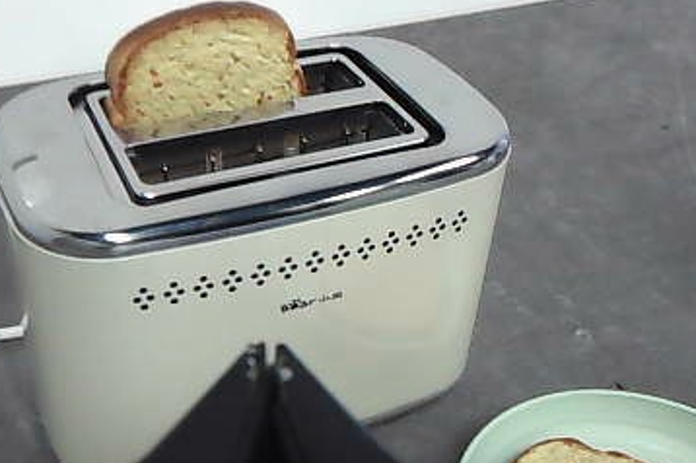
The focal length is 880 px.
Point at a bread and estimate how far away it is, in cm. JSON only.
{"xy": [207, 63], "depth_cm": 45.0}
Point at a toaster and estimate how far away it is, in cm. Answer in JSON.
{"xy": [323, 224], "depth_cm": 39.3}
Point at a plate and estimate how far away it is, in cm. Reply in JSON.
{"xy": [673, 436], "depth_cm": 49.8}
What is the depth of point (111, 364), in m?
0.402
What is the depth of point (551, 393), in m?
0.541
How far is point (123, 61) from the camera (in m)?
0.438
